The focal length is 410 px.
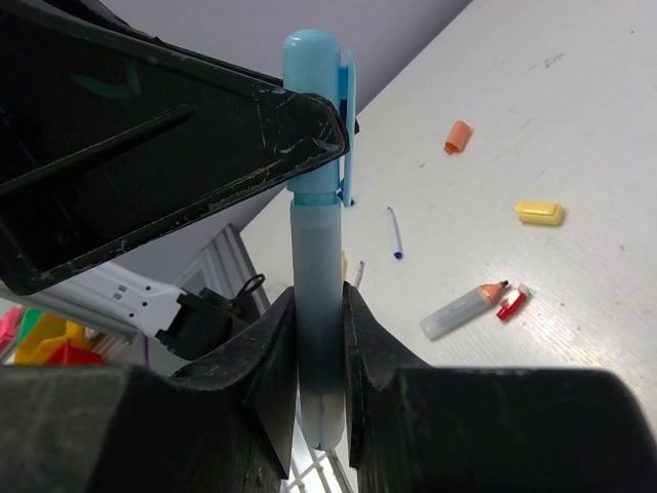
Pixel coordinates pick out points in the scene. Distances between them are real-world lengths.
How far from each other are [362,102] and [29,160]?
74.4 cm

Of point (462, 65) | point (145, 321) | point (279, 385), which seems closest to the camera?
point (279, 385)

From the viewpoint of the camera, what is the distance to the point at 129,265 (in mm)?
772

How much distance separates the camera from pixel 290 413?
0.339 feet

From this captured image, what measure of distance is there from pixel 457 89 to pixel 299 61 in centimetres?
58.6

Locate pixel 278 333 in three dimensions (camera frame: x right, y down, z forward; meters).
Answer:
(-0.014, 0.021, 0.097)

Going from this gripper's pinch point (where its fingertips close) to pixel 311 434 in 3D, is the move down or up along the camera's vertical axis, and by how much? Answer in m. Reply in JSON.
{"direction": "down", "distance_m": 0.040}

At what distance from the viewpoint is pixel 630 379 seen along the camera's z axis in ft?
1.060

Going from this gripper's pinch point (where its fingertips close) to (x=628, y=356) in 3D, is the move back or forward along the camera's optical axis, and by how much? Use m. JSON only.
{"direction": "forward", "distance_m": 0.182}

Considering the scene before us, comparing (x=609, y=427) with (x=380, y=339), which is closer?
(x=609, y=427)

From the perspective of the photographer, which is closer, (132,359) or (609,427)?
(609,427)

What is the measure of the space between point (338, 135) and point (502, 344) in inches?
14.25

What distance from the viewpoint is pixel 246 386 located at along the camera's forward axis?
0.187 feet

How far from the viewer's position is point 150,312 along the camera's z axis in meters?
0.464

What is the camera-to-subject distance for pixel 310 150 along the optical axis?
97mm

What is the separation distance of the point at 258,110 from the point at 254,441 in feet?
0.232

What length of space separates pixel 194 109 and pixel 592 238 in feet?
1.362

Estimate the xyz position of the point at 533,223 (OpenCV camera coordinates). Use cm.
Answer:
(21.4, -2.3, 43.6)

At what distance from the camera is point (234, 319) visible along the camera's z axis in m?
0.548

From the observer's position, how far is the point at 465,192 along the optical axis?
0.512 meters

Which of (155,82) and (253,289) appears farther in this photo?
(253,289)

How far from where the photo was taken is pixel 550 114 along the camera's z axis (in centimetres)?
49.4

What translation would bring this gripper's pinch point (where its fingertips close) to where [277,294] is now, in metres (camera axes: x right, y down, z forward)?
(-0.086, 0.059, 0.481)

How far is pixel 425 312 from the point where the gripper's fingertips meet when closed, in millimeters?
337

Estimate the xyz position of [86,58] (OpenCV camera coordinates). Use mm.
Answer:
(-58, -43, 93)

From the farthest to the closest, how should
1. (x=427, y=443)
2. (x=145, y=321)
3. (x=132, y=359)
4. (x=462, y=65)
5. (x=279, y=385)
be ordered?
(x=132, y=359) > (x=462, y=65) > (x=145, y=321) > (x=279, y=385) > (x=427, y=443)

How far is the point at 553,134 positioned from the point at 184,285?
68.0cm
